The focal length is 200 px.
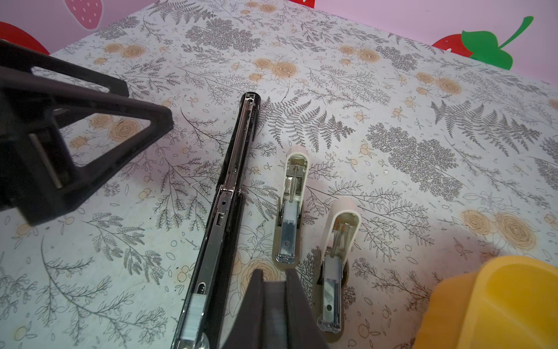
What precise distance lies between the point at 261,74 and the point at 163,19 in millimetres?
275

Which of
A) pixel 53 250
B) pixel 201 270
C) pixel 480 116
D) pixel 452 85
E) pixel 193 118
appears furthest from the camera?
pixel 452 85

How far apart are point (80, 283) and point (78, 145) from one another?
16.6 cm

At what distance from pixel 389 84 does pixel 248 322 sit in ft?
1.287

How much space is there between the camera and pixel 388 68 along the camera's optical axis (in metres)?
0.363

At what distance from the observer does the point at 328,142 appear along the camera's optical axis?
273mm

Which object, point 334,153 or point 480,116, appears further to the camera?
point 480,116

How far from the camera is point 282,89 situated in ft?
1.063

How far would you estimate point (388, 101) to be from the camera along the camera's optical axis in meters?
0.319

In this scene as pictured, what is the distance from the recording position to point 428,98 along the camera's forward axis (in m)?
0.326

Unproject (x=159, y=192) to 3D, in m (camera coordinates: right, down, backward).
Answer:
(-0.135, 0.026, -0.228)

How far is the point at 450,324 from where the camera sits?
13.4 centimetres

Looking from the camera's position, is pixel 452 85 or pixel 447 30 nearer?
pixel 452 85

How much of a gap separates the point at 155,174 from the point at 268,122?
0.161 meters

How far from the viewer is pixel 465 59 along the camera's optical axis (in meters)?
0.387

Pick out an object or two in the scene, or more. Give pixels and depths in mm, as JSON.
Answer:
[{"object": "long black stapler", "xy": [232, 169], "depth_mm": 215}]

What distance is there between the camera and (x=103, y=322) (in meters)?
0.169

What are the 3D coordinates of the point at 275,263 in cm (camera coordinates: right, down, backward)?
(-0.1, 8.7, -19.2)
